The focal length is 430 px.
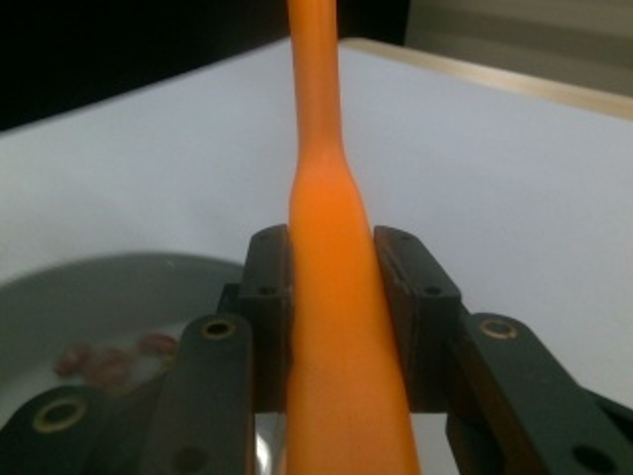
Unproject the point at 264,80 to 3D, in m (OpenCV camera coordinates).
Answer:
(-0.051, -0.151, 0.409)

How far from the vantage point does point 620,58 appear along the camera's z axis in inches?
45.69

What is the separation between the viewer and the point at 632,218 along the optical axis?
9.15 inches

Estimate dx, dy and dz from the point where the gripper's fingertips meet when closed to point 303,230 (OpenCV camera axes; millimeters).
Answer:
(-6, -8, 3)

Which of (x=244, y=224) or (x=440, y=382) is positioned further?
(x=244, y=224)

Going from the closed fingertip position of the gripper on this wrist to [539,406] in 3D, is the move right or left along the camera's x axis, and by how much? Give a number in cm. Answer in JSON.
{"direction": "right", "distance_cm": 2.5}

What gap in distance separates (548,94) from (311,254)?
0.395 metres

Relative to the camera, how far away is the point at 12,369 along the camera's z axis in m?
0.161

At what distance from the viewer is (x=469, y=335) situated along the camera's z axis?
0.070 m

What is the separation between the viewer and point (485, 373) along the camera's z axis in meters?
0.063

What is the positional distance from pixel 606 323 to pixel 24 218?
30.4 cm

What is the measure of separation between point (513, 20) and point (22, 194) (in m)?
1.400

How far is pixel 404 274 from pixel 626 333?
0.143 m

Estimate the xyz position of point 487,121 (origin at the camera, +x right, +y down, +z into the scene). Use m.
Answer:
(0.126, -0.085, 0.324)

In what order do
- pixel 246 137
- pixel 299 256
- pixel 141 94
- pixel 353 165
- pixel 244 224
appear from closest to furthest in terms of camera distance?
pixel 299 256, pixel 244 224, pixel 353 165, pixel 246 137, pixel 141 94

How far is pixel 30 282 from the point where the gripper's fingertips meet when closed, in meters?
0.127

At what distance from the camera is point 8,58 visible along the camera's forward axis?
1.885 ft

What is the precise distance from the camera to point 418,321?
0.254ft

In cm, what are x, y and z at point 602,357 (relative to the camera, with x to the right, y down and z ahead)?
(10.9, 4.6, 16.9)

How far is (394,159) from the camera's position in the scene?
0.288 metres

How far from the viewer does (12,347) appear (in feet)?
0.528

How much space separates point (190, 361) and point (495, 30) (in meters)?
1.517

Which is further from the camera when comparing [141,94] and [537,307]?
[141,94]

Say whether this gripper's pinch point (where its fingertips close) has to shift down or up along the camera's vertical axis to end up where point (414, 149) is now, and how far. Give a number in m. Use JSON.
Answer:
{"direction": "up", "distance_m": 0.066}

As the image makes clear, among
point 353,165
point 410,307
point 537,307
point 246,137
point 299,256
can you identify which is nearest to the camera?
point 410,307

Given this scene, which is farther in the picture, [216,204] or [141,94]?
[141,94]

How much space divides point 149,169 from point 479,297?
0.221m
